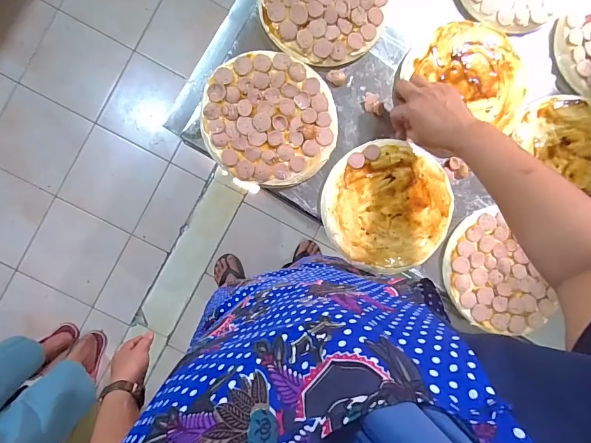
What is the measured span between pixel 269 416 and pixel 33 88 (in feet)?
5.485

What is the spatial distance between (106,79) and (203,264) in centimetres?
81.7

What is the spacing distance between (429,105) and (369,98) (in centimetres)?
12.4

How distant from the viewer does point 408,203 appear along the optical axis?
1.828ft

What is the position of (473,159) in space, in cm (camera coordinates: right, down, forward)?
(21.5, -7.5, 42.8)

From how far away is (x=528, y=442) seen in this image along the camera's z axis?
151 mm

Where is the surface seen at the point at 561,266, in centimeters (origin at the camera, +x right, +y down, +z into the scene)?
(25.3, 4.3, 33.7)

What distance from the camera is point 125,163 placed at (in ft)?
4.421

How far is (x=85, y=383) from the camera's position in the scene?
113.9 centimetres

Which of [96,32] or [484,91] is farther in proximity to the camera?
[96,32]

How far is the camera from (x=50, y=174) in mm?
1360

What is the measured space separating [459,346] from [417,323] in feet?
0.100

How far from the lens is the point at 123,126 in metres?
1.361

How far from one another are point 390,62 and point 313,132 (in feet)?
0.586

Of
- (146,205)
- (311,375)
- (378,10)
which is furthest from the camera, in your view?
(146,205)

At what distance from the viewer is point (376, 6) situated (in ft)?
1.804

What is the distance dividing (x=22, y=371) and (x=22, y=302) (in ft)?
1.132

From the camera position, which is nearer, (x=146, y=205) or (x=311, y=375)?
(x=311, y=375)

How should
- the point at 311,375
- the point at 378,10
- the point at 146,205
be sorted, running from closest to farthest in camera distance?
the point at 311,375, the point at 378,10, the point at 146,205

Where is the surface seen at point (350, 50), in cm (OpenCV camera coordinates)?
(8.4, -26.5, 54.8)

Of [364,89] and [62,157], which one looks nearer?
[364,89]

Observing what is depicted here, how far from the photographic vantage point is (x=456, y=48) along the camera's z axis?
1.857ft

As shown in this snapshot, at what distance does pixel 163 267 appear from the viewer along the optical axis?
53.56 inches
